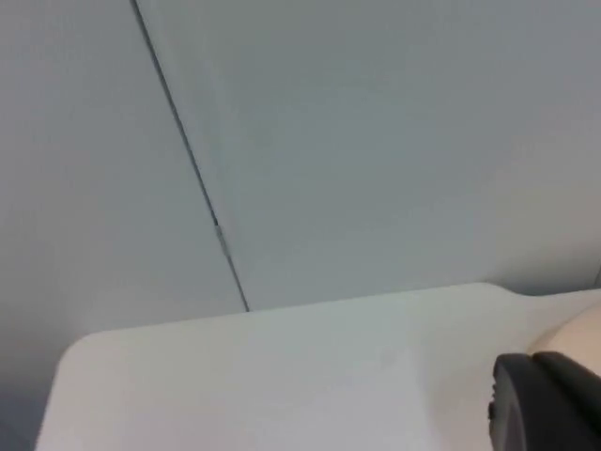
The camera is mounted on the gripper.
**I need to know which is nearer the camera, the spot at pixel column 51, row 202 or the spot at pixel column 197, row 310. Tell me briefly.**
The spot at pixel column 51, row 202 is nearer the lens.

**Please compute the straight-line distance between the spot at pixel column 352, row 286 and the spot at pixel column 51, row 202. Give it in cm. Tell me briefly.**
Roughly 31.3 cm.

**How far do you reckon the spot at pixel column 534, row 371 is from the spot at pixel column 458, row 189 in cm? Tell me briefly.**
Roughly 43.9 cm.

